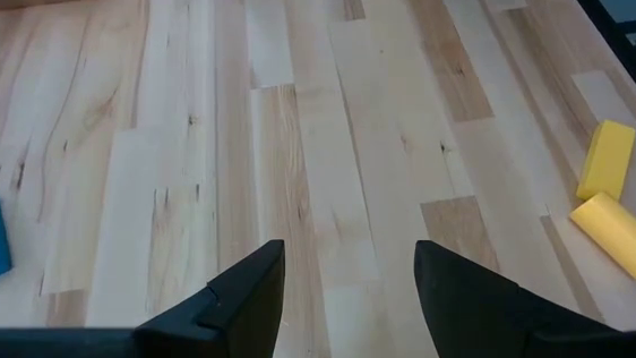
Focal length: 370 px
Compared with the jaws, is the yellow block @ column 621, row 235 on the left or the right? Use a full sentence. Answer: Horizontally, the yellow block @ column 621, row 235 is offset from the gripper to the right.
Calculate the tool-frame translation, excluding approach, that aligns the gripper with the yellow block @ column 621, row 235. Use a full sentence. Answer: To line the gripper up with the yellow block @ column 621, row 235 in its own frame, it should move 7.8 in to the right and 2.2 in down.
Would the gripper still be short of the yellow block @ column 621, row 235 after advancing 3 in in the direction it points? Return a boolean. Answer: True
